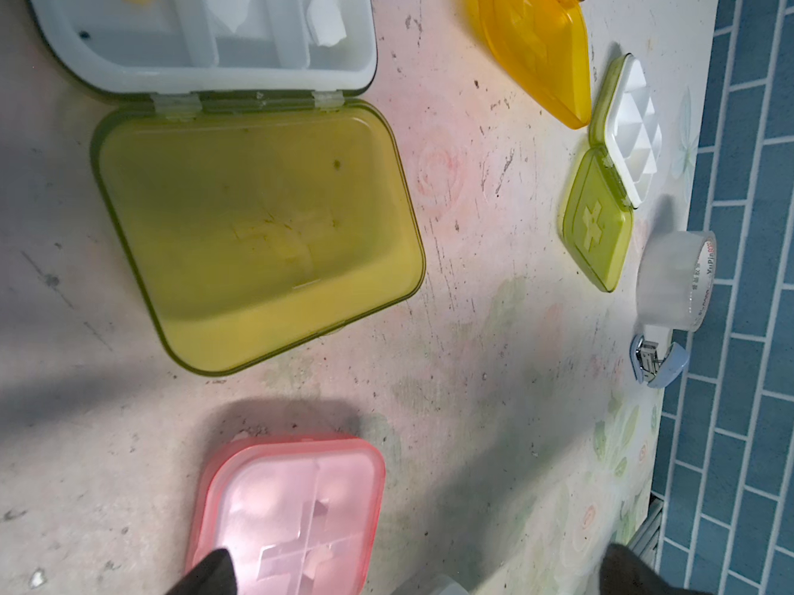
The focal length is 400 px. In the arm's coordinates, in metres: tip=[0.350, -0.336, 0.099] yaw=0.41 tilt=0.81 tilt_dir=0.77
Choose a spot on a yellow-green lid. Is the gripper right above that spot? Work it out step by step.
Yellow-green lid: at (260, 207)
Spot straight below the gripper: (282, 447)
Error right in the picture ≈ 0.002 m
Error up in the picture ≈ 0.077 m
Picture right, in the arm's axes = (cos(yaw), sin(yaw)) = (cos(0.41), sin(0.41)) = (0.917, 0.399)
Picture up, in the arm's axes = (-sin(yaw), cos(yaw)) = (-0.399, 0.917)
Move = error right × picture right + error up × picture up = 0.002 × (0.917, 0.399) + 0.077 × (-0.399, 0.917) = (-0.029, 0.071) m
Target = tip + move = (0.350, -0.336) + (-0.029, 0.071) = (0.321, -0.265) m
Length of the move = √((-0.029)² + 0.071²) = 0.077 m
Lined up (within 0.02 m)? 0.077 ≥ 0.02, so no
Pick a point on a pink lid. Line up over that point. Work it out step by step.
Pink lid: at (288, 506)
Spot straight below the gripper: (282, 447)
Error right in the picture ≈ -0.001 m
Error up in the picture ≈ -0.020 m
Picture right, in the arm's axes = (cos(yaw), sin(yaw)) = (cos(0.41), sin(0.41)) = (0.917, 0.399)
Picture up, in the arm's axes = (-sin(yaw), cos(yaw)) = (-0.399, 0.917)
Move = error right × picture right + error up × picture up = -0.001 × (0.917, 0.399) + (-0.020) × (-0.399, 0.917) = (0.007, -0.019) m
Target = tip + move = (0.350, -0.336) + (0.007, -0.019) = (0.357, -0.355) m
Length of the move = √(0.007² + (-0.019)²) = 0.02025 m
Lined up already (within 0.02 m)? 0.02025 ≥ 0.02, so no
